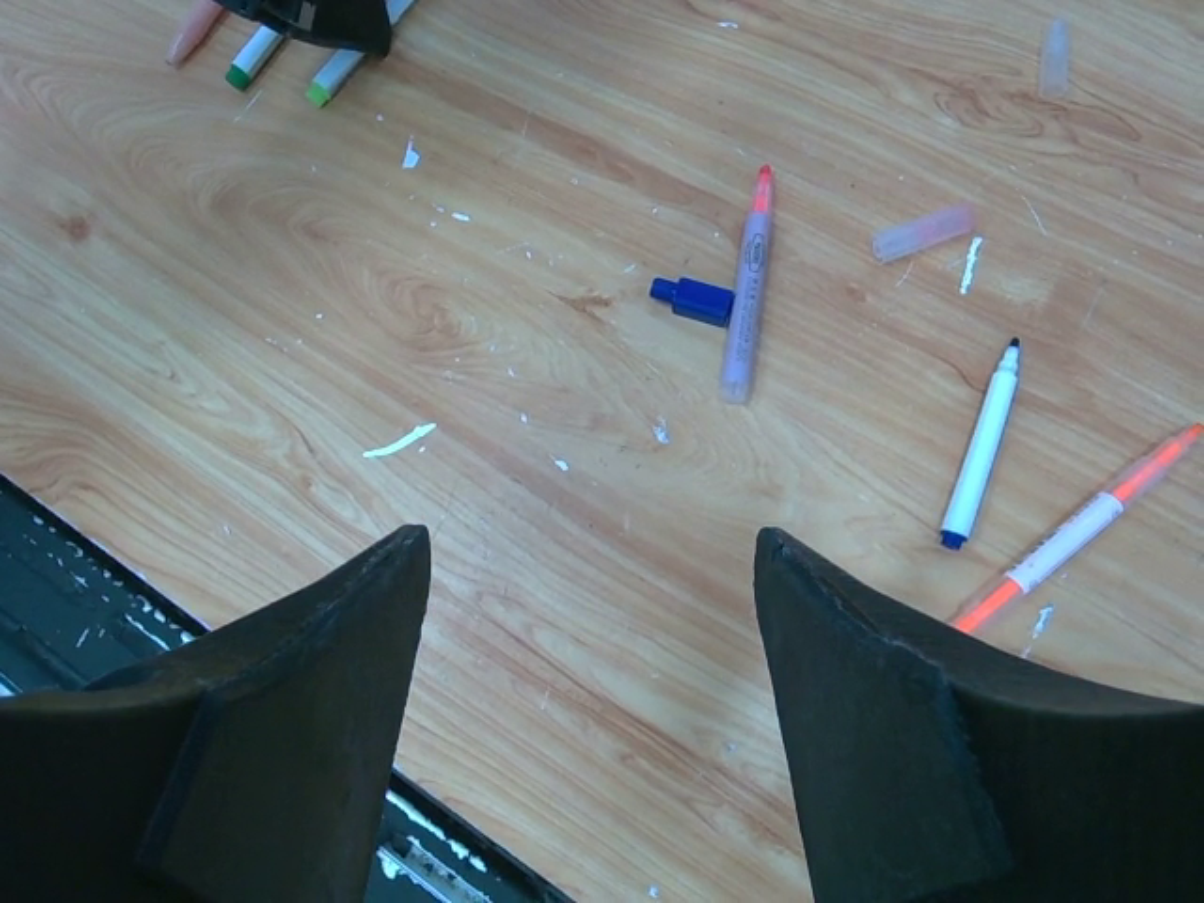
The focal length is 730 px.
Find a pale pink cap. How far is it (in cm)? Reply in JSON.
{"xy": [922, 232], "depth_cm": 29.3}
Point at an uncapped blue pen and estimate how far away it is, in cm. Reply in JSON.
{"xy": [981, 448], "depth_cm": 27.5}
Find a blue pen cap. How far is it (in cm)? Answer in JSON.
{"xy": [693, 298], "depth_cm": 29.8}
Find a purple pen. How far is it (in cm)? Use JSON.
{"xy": [745, 286], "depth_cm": 29.8}
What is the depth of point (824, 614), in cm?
10.4
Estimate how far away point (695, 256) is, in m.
0.314
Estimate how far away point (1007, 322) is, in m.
0.291
